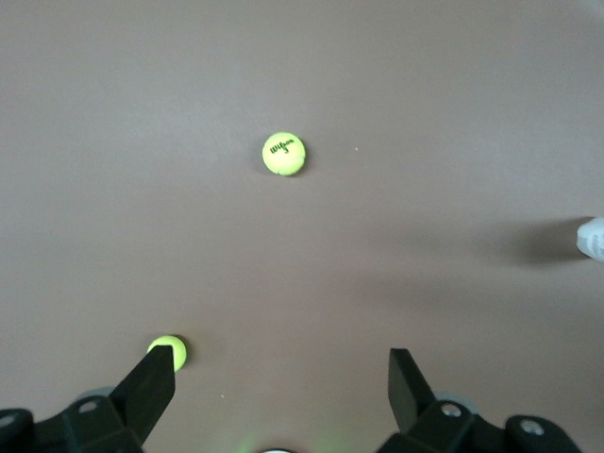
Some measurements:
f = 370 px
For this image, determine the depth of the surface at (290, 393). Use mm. 703 mm
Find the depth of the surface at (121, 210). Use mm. 666 mm
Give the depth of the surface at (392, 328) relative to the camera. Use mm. 674 mm
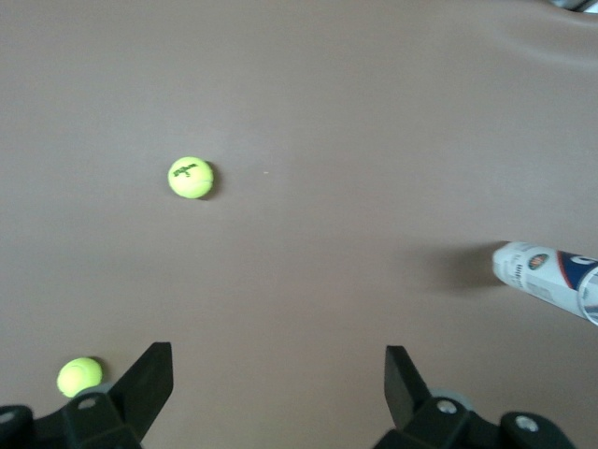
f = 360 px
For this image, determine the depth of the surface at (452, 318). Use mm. 623 mm
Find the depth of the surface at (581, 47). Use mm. 569 mm
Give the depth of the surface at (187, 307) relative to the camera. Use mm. 661 mm
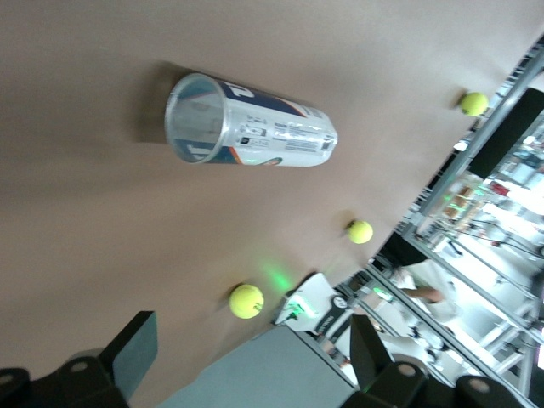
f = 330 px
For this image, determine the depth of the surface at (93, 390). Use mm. 90 mm
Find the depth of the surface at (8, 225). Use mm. 264 mm
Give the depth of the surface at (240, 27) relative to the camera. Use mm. 299 mm
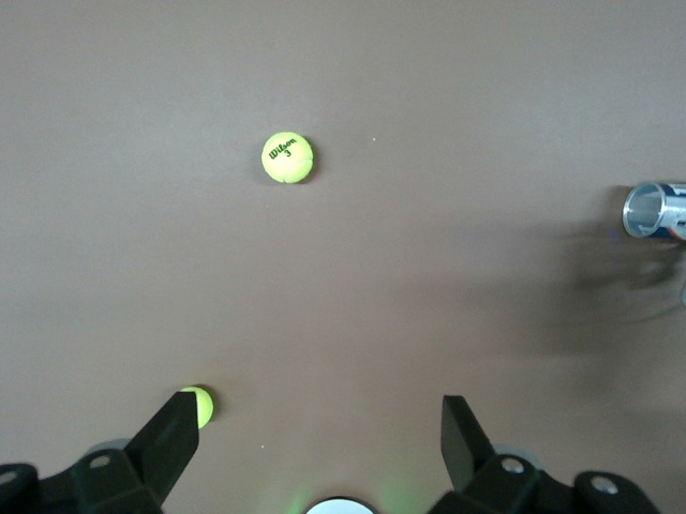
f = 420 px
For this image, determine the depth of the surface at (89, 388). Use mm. 694 mm
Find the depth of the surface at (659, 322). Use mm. 631 mm
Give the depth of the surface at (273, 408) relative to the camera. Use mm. 687 mm
